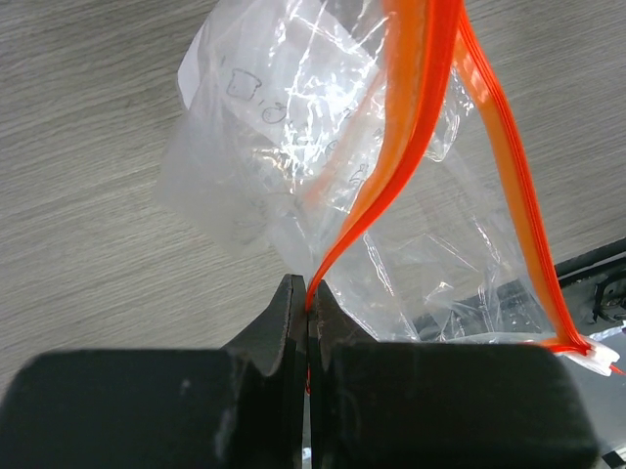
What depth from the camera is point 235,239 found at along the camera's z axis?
0.296 meters

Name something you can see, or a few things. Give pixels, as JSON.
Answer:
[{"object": "orange-red zipper", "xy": [411, 117]}]

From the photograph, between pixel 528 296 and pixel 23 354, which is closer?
pixel 23 354

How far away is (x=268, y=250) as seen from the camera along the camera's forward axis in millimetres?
308

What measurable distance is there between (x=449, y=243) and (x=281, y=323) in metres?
0.290

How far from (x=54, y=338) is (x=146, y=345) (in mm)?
68

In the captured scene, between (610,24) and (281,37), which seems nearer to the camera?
(281,37)

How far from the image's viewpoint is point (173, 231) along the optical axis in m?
0.279

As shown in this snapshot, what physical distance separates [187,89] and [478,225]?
0.874 feet

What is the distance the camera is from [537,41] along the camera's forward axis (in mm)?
275

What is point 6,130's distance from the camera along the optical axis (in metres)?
0.221

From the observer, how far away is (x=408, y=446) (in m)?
0.029

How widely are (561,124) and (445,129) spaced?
110 mm

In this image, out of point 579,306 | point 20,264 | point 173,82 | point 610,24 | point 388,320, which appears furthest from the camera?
point 579,306

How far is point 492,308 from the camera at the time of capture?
40.9 cm

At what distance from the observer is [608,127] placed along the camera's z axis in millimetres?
332

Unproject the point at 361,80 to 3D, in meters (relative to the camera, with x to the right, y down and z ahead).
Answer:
(0.031, -0.103, 0.253)

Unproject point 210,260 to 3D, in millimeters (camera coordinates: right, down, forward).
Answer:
(-80, 18, 299)
